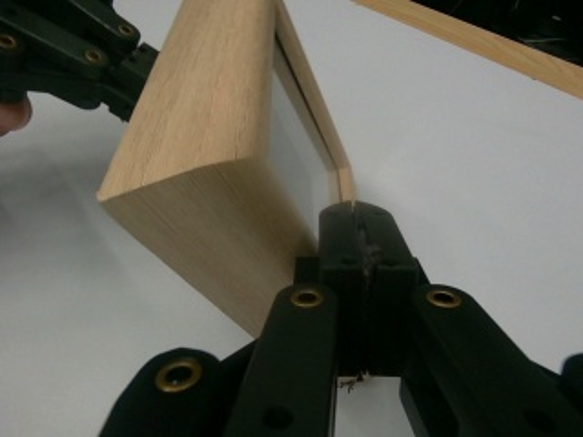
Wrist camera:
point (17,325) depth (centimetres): 18.2
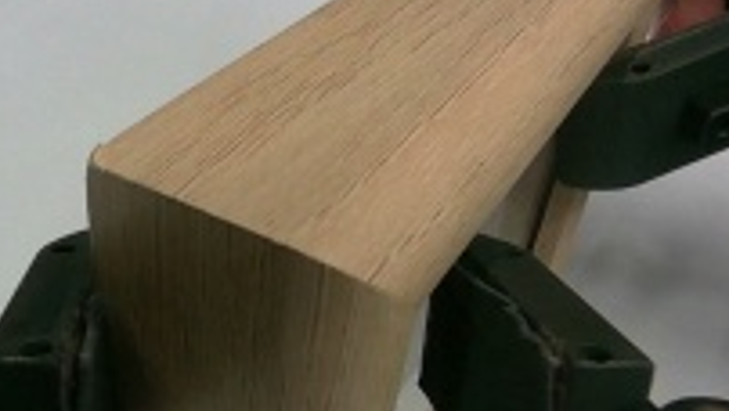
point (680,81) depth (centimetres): 14.7
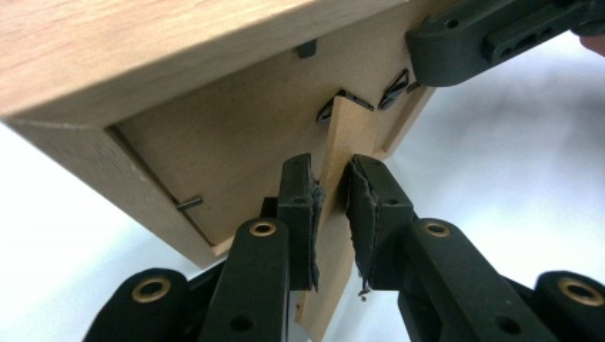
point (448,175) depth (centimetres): 17.2
